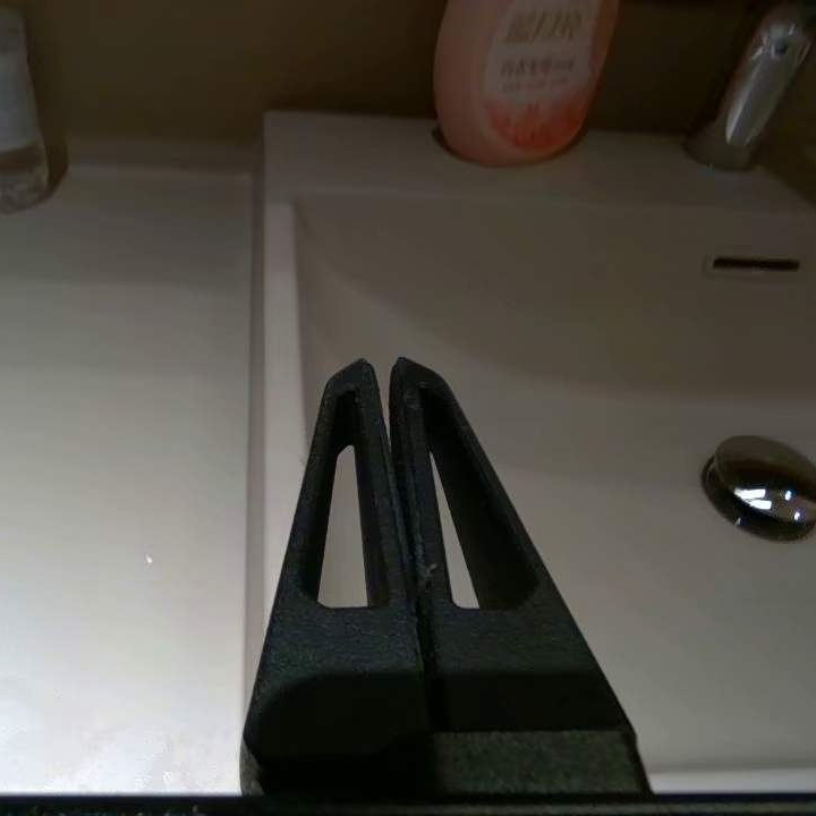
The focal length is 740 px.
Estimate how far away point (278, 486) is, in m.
0.253
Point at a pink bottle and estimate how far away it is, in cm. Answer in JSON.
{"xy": [520, 47], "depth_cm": 40.2}
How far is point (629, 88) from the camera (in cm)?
49.8
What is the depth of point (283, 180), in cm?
42.4
